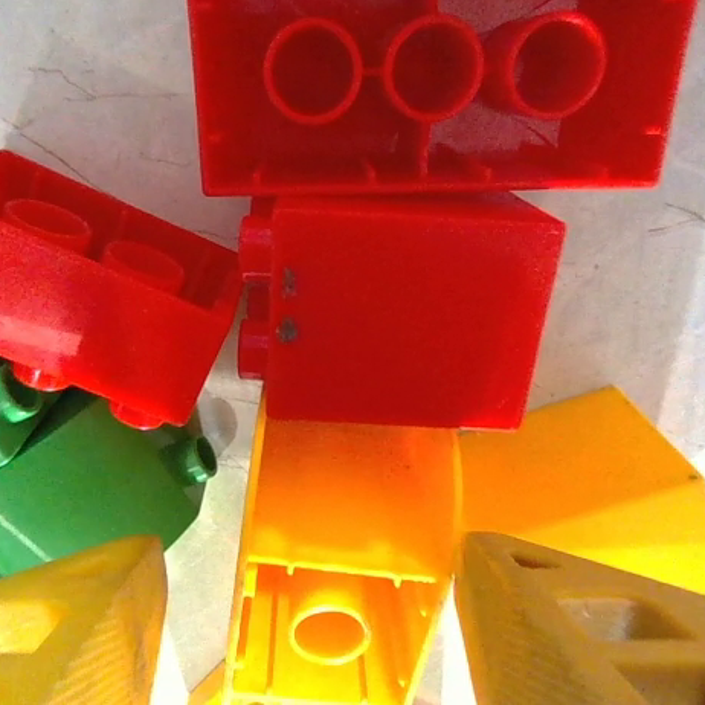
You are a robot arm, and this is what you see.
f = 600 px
**With respect to the gripper, is the larger red block seen at (x=395, y=312) located on the left or on the right?**
Right.

**With respect to the gripper, is the yellow lego seen at (x=586, y=482) located on the left or on the right?**
Right.

